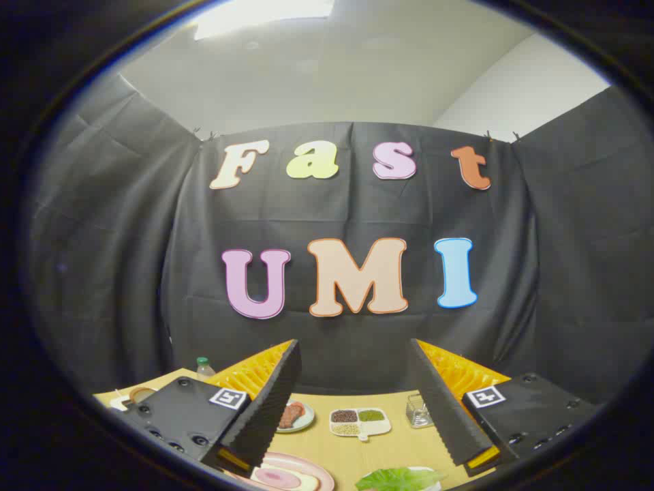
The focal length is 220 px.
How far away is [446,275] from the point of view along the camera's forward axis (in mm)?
677

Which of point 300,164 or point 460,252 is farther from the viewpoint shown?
point 300,164

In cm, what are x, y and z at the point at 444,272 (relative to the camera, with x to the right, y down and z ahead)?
(40.0, 10.5, 68.5)

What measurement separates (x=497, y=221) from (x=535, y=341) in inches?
24.44

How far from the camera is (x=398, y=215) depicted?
743mm

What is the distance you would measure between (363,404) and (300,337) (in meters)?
0.342

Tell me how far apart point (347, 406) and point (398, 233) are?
2.239ft

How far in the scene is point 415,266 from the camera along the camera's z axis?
70.6 cm

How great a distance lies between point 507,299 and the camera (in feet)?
2.018

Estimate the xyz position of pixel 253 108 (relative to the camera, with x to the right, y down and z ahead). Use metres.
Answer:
(-0.731, -1.427, 1.588)

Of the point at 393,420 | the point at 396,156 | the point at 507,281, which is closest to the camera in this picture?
the point at 393,420

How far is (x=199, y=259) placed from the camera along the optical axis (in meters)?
0.825

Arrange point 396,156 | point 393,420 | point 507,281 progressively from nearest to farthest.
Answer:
point 393,420
point 507,281
point 396,156

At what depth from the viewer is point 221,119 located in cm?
167.3

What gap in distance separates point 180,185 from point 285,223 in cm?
65.2

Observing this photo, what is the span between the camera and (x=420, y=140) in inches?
30.92

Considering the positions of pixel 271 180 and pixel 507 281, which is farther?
pixel 271 180

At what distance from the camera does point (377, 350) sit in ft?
2.212

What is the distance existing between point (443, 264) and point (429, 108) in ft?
5.815

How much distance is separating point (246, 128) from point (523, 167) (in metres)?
2.274

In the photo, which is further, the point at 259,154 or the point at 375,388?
the point at 259,154

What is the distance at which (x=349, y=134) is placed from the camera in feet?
2.744

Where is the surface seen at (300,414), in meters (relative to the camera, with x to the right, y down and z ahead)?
(-0.102, 0.542, 0.454)
